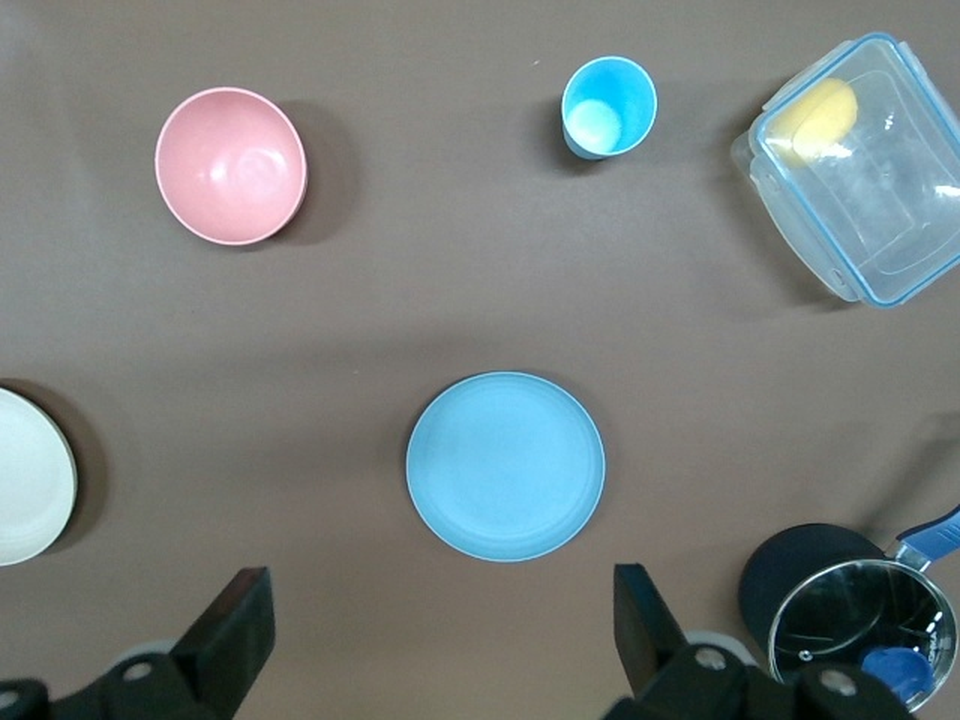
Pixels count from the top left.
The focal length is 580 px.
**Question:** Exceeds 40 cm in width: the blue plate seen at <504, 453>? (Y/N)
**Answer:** N

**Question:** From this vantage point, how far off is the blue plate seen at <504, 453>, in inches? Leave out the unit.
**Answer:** 23.8

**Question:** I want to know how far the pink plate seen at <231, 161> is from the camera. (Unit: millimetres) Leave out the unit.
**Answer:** 555

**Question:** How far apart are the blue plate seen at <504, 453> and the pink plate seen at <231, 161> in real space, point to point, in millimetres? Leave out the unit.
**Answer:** 394

